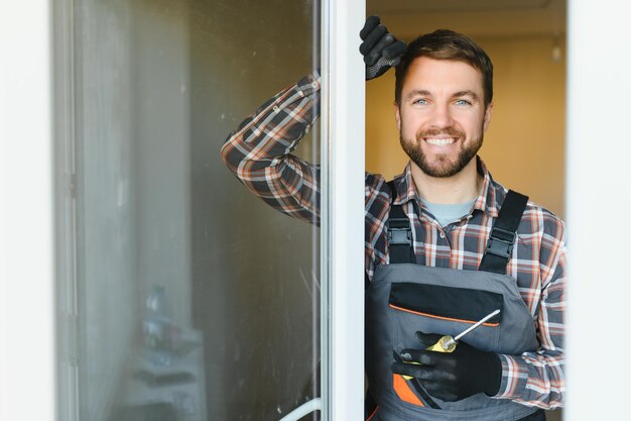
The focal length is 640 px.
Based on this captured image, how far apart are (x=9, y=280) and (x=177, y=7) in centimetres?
52

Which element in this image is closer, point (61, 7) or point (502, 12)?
point (61, 7)

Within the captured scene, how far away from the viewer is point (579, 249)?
481 millimetres

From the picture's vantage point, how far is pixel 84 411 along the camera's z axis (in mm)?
1057

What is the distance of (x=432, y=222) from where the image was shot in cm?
139

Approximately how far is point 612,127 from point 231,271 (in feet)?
2.42

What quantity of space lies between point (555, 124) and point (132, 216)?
2693 mm

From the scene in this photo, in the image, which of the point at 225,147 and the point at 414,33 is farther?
the point at 414,33

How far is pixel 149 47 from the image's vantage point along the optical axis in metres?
1.06

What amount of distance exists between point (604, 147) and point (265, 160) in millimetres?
870

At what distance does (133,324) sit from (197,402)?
0.58 ft

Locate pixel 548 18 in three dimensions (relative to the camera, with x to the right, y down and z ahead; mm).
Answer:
(1142, -937, 3109)

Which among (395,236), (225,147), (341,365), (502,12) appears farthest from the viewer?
(502,12)

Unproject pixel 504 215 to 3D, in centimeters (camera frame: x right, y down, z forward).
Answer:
(40, 1, 133)

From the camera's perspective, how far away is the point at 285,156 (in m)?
1.24

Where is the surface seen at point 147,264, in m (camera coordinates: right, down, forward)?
(-0.28, 0.09, 1.08)

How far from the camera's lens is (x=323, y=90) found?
37.4 inches

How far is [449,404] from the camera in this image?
4.23 feet

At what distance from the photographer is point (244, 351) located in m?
1.10

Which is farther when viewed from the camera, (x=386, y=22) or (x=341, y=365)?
(x=386, y=22)

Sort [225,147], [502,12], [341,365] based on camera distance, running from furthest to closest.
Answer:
[502,12]
[225,147]
[341,365]

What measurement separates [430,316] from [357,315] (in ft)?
1.21

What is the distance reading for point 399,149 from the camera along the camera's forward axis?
3.38 metres
